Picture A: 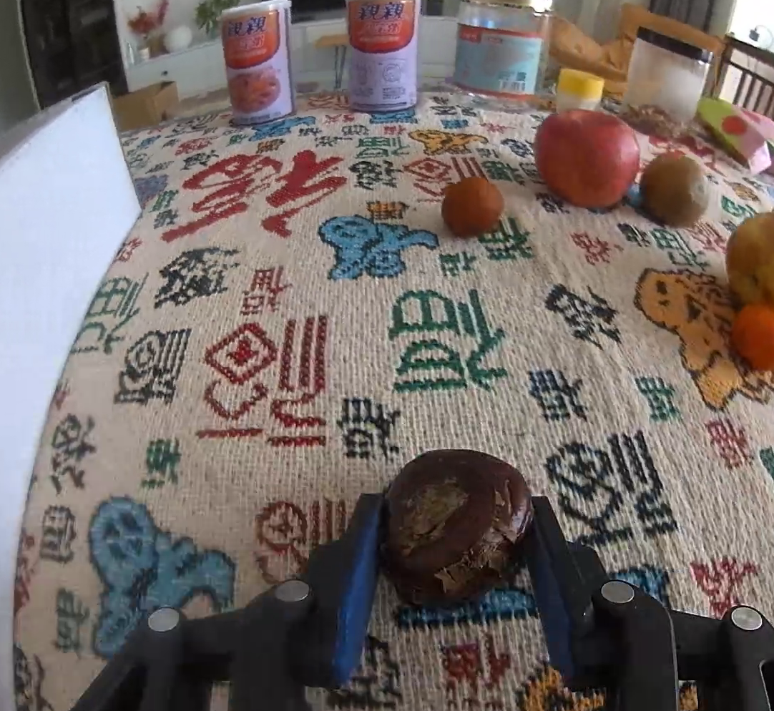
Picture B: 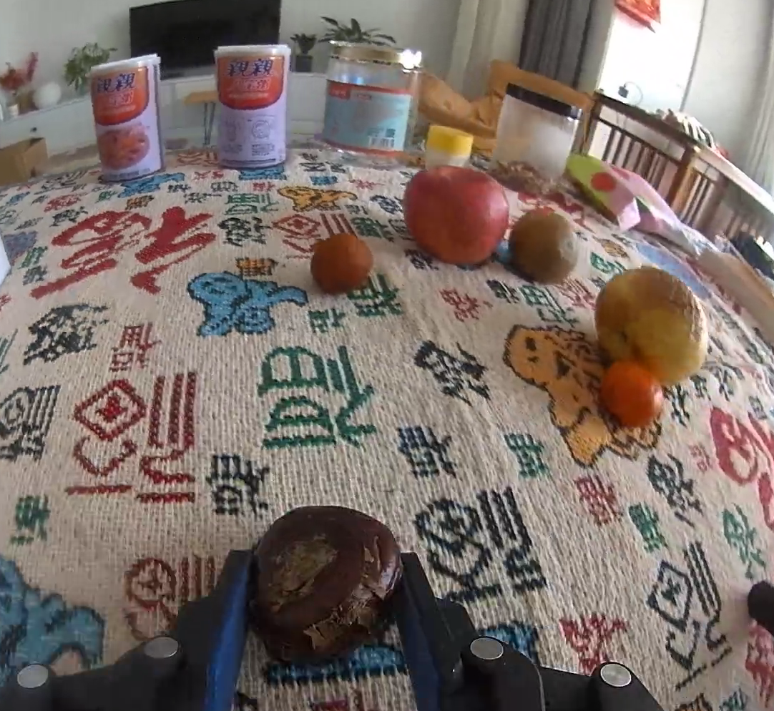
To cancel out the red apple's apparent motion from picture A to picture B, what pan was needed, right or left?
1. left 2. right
1.
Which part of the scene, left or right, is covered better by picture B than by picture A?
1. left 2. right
2.
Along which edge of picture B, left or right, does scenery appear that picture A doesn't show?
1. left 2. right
2.
